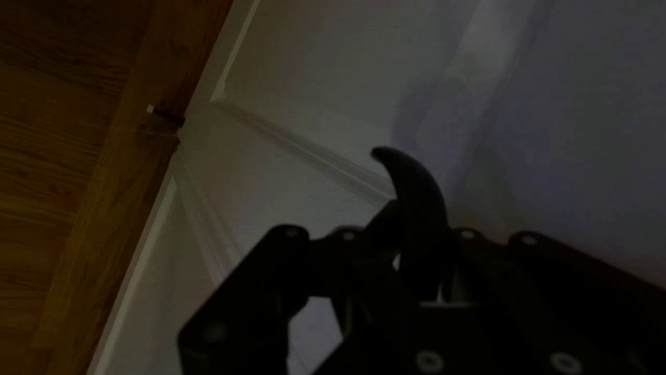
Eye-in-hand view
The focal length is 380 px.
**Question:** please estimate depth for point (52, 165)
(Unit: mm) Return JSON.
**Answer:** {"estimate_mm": 822}

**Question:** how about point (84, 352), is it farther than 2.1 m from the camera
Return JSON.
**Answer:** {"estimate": false}

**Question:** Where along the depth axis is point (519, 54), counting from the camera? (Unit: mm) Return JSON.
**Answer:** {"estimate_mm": 218}

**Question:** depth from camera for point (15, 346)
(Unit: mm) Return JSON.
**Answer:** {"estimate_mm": 889}

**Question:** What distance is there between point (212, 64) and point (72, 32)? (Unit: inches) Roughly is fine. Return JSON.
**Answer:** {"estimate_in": 11}

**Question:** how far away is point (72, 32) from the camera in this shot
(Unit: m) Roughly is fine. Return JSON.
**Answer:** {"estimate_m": 0.77}

